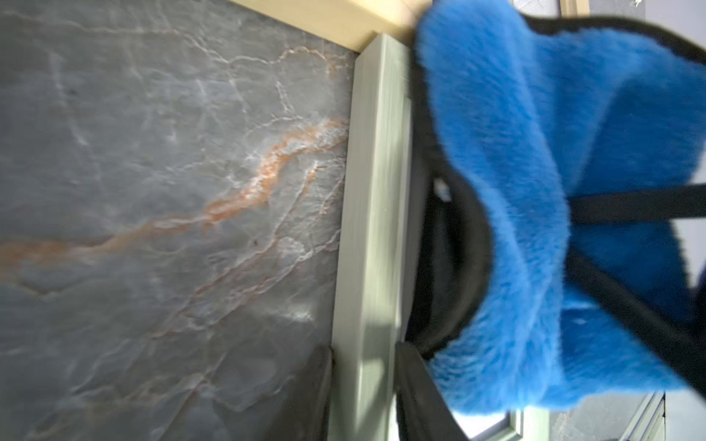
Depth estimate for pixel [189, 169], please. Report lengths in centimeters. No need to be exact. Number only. 7
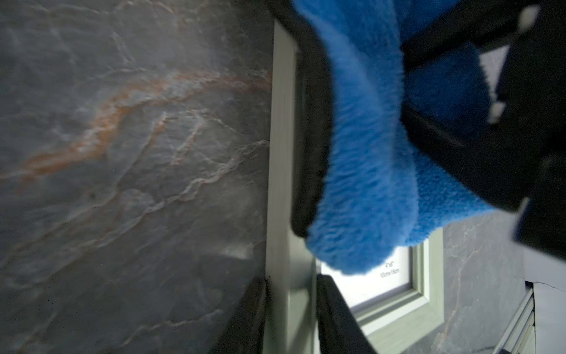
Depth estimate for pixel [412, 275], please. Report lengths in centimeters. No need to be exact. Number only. 14
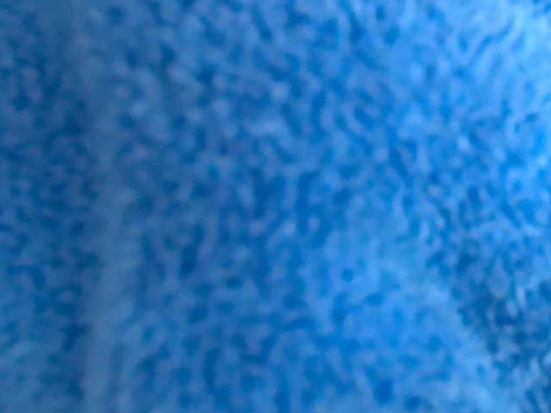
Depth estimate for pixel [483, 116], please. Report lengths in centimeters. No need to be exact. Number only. 5
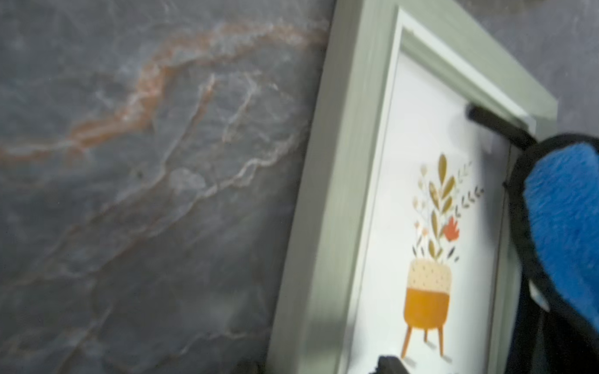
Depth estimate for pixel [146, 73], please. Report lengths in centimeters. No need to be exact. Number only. 9
